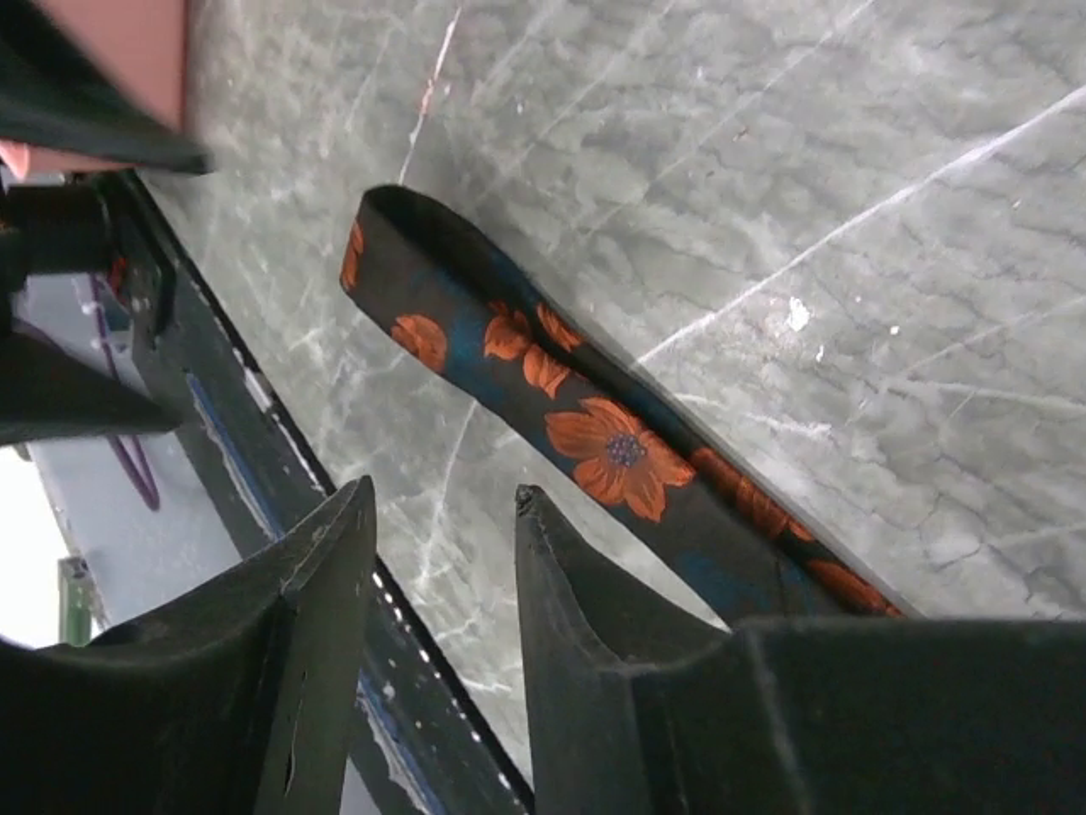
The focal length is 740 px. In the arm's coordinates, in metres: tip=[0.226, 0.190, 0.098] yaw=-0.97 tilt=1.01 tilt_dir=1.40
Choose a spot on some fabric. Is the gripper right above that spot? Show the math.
Fabric: pixel (435, 284)
Where the gripper would land: (672, 428)
Offset right in the image ≈ -0.071 m
Offset up in the image ≈ 0.036 m
Image right, in the arm's axes = (cos(yaw), sin(yaw)) = (cos(-0.97), sin(-0.97)) = (0.565, -0.825)
Image up, in the arm's axes = (-sin(yaw), cos(yaw)) = (0.825, 0.565)
Move = offset right × image right + offset up × image up = -0.071 × (0.565, -0.825) + 0.036 × (0.825, 0.565) = (-0.010, 0.079) m
Target = tip + move = (0.226, 0.190) + (-0.010, 0.079) = (0.216, 0.269) m
Distance to move = √((-0.010)² + 0.079²) = 0.080 m
Lined up (within 0.02 m)? 0.080 ≥ 0.02, so no
